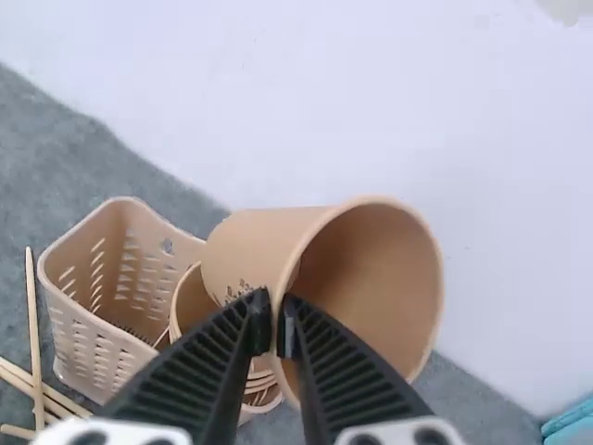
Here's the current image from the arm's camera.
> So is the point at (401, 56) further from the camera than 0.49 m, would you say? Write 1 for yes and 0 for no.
0
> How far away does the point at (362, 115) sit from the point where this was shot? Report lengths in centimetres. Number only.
40.9
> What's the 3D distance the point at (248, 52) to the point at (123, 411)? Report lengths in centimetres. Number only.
39.1
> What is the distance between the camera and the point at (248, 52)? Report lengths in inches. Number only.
16.3
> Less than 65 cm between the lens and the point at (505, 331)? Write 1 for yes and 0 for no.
1
